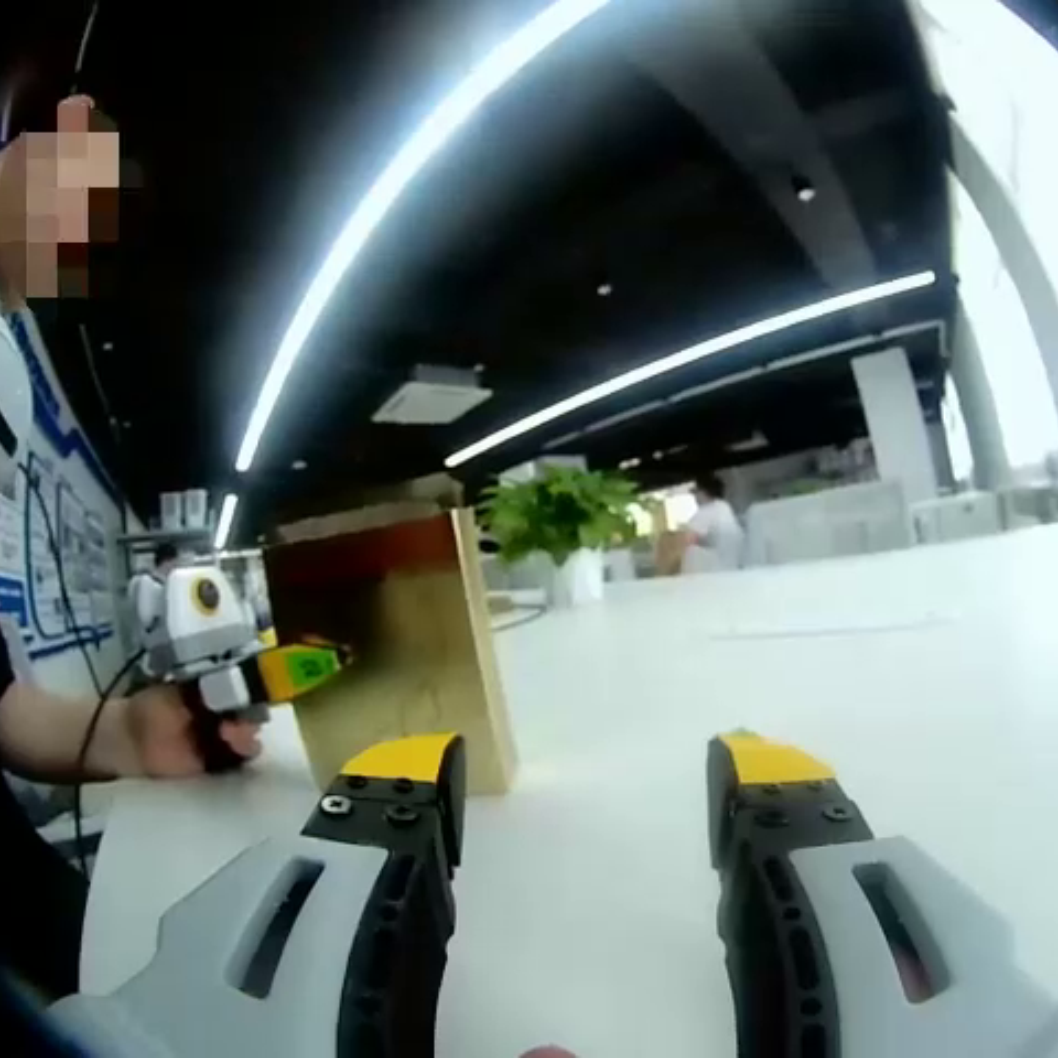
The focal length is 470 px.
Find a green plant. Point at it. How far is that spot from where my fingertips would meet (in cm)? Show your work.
Where the fingertips would meet: pixel (613, 722), depth ≈ 12.8 cm
Green plant: pixel (563, 512), depth ≈ 95.7 cm
Ahead = object depth - fingertip depth = 95.7 - 12.8 = 82.9 cm
Right of the fingertips ≈ -3.5 cm
Down from the fingertips ≈ -9.3 cm
Total distance = √(ahead² + right² + down²) = √(82.9² + (-3.5)² + (-9.3)²) = 83.5 cm
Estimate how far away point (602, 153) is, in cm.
192.2
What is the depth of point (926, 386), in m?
4.333
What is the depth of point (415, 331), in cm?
326.3
